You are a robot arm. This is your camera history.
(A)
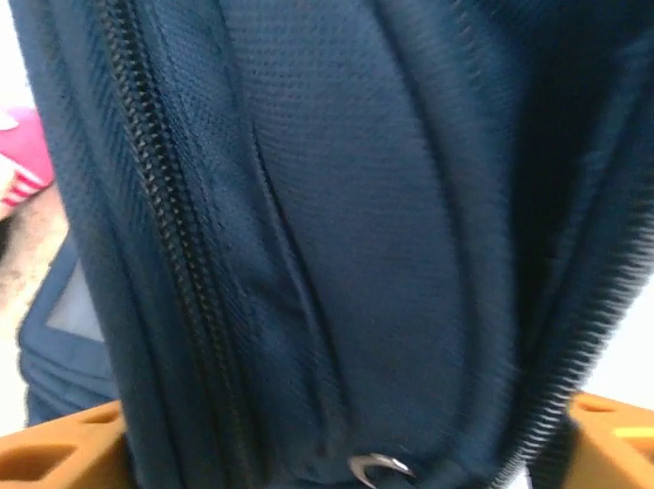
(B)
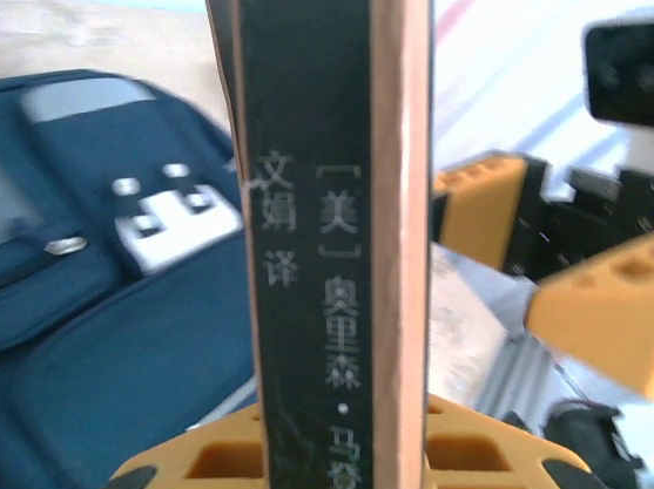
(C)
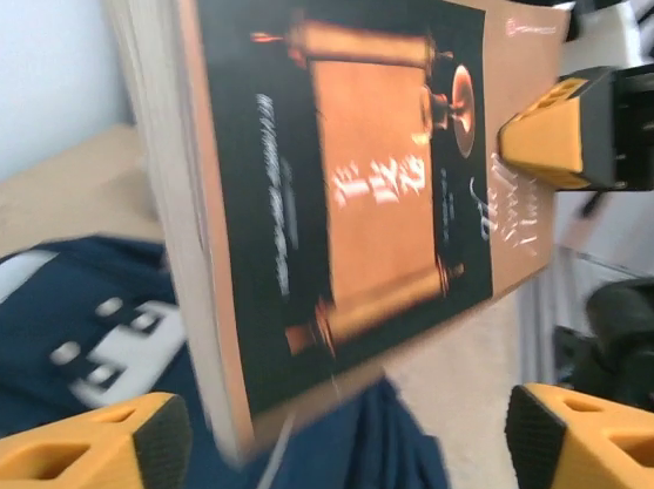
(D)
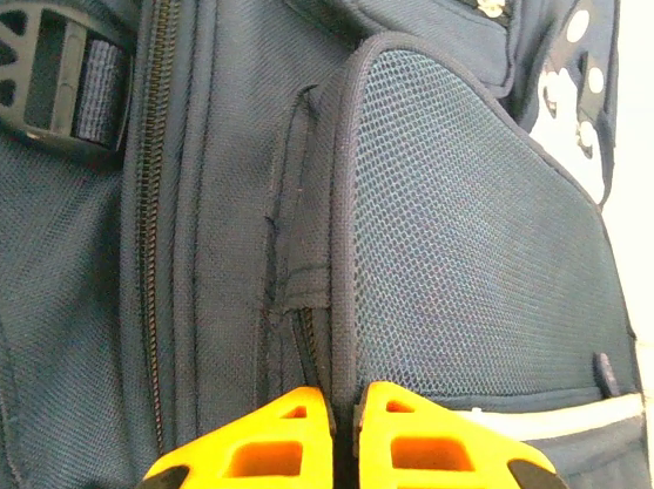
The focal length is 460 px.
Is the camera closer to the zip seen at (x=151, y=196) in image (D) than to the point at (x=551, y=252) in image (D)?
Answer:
yes
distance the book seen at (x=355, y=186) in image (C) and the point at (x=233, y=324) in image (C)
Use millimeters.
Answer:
63
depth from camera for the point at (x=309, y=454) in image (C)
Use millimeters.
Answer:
329
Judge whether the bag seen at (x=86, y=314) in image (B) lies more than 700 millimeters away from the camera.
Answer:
no
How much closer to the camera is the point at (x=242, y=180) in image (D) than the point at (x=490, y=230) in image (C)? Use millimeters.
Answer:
96
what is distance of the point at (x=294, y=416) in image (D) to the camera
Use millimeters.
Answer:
80
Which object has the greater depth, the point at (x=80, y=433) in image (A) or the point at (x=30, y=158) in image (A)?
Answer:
point at (x=30, y=158) in image (A)
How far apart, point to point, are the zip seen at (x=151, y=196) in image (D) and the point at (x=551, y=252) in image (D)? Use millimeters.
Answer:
156
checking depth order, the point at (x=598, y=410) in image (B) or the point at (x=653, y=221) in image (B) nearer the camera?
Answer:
point at (x=653, y=221) in image (B)
